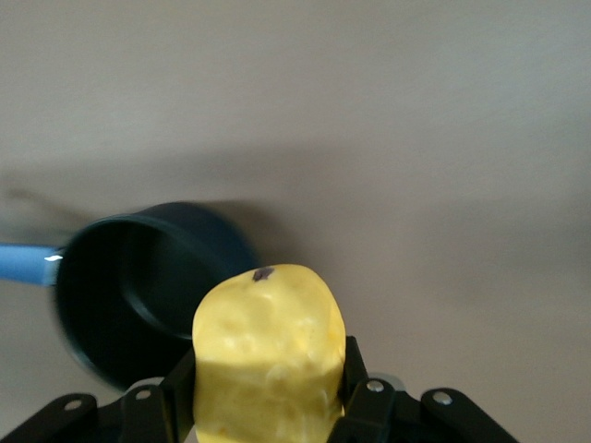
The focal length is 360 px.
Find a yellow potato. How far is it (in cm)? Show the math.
Position in the image: (270, 327)
Edges: (195, 353), (344, 353)
Size in the image = 344 - 195 = 149 px
Actual size ≈ 5.6 cm
Distance from the camera = focal length × actual size / size in the image = 360 × 5.6 / 149 = 13.5 cm
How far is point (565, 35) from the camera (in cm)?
25.8
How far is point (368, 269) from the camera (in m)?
0.330
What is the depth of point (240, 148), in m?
0.324
